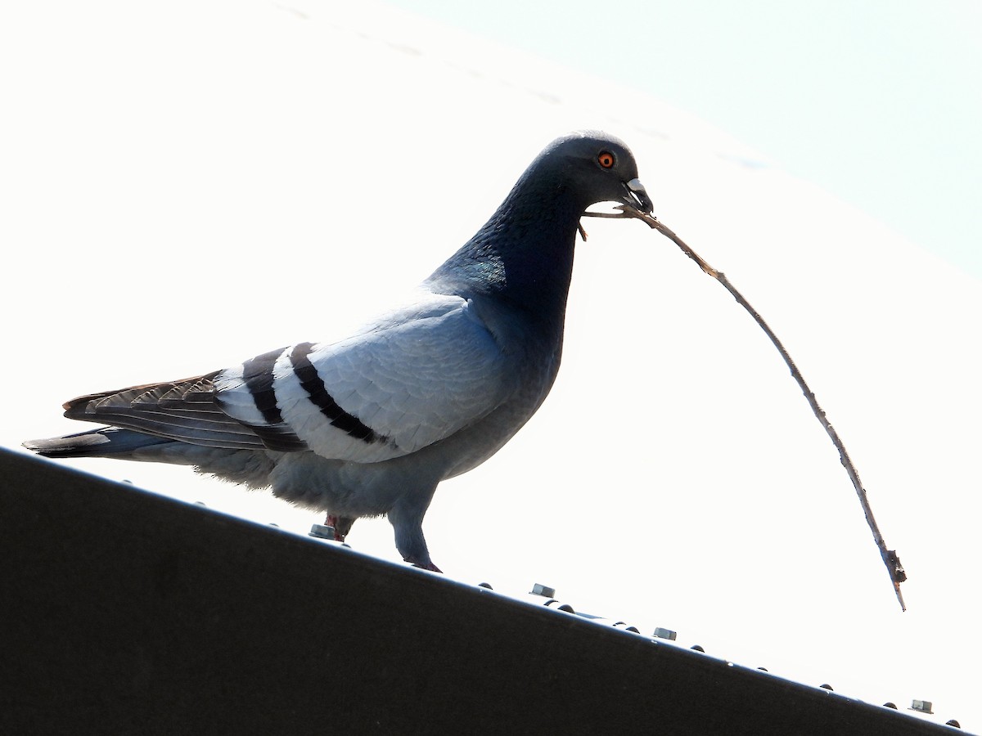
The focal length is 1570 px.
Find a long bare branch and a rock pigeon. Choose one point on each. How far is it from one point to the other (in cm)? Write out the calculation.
Long bare branch: pixel (797, 376), depth: about 70.7 cm
Rock pigeon: pixel (388, 371), depth: about 78.2 cm
Gap in the image plane: about 18.9 cm
Depth gap = 78.2 - 70.7 = 7.5 cm
Straight-line distance = sqrt(gap in the image plane^2 + depth gap^2) = sqrt(18.9^2 + 7.5^2) = 20.3 cm
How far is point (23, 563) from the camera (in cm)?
50.1
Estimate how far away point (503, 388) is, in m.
0.783
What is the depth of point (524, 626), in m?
0.531
